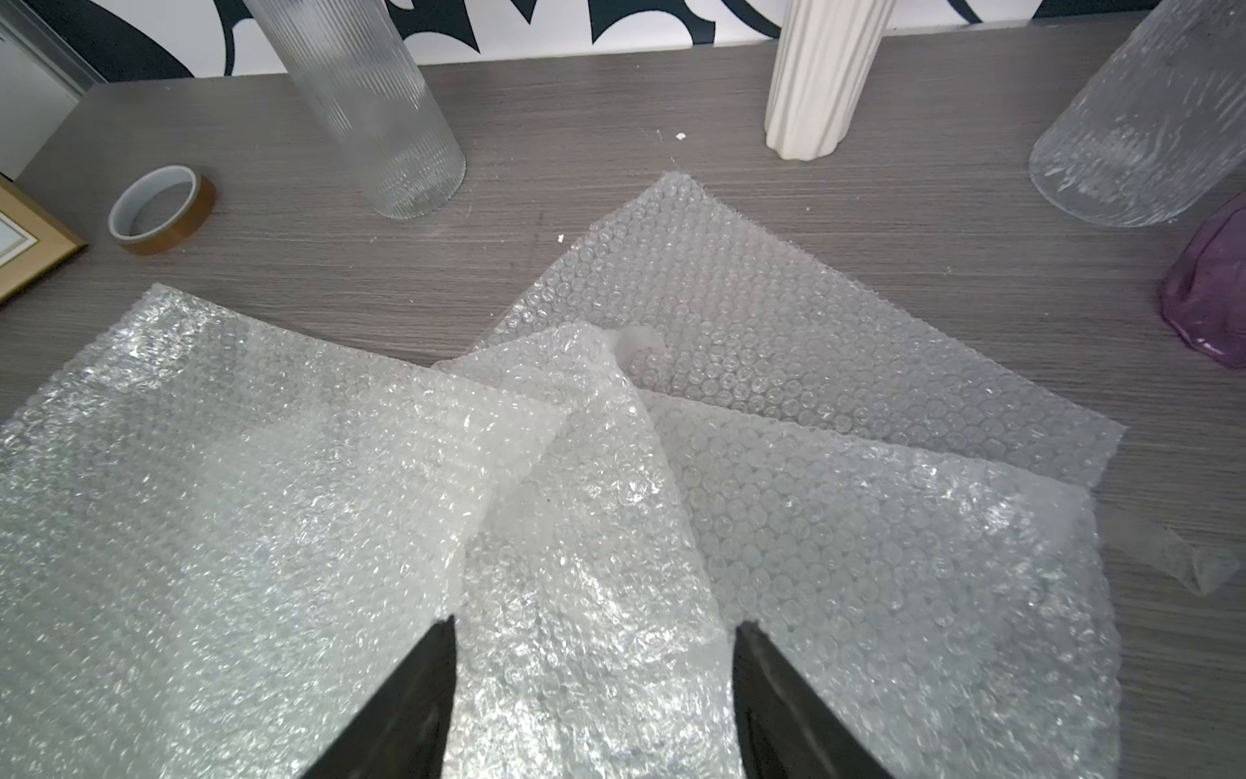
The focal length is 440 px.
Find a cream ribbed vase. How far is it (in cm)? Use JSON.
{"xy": [832, 30], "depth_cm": 25.1}
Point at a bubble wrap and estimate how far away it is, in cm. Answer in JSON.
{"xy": [253, 480], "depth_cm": 27.4}
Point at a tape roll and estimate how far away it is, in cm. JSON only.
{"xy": [153, 241], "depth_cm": 38.0}
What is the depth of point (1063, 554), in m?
0.195
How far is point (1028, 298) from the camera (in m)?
0.248
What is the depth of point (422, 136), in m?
0.318
